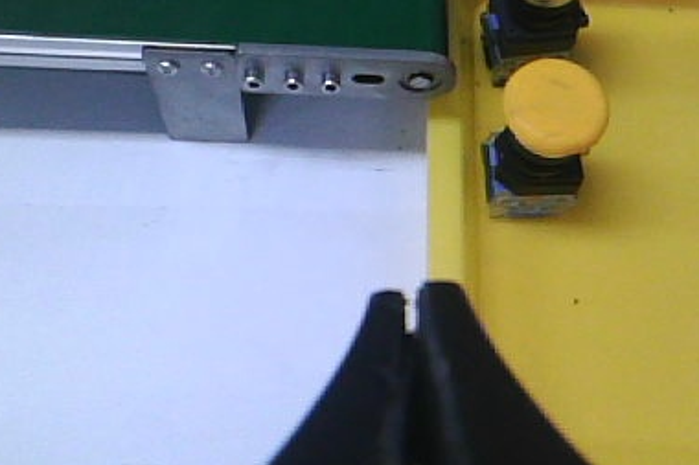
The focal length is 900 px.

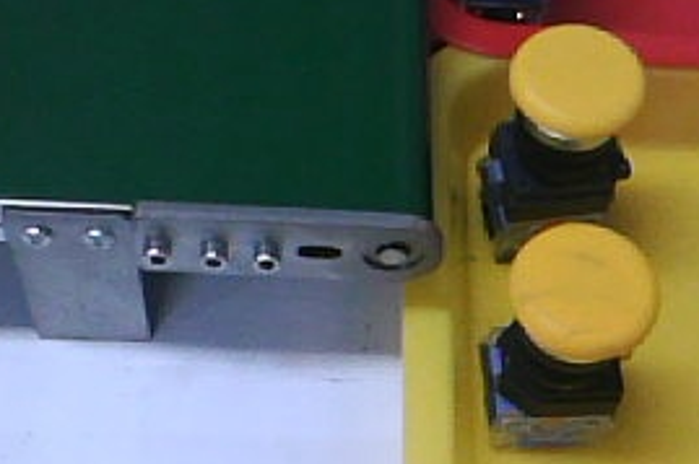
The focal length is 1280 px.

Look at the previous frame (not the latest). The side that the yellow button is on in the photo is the right.
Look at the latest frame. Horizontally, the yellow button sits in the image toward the right.
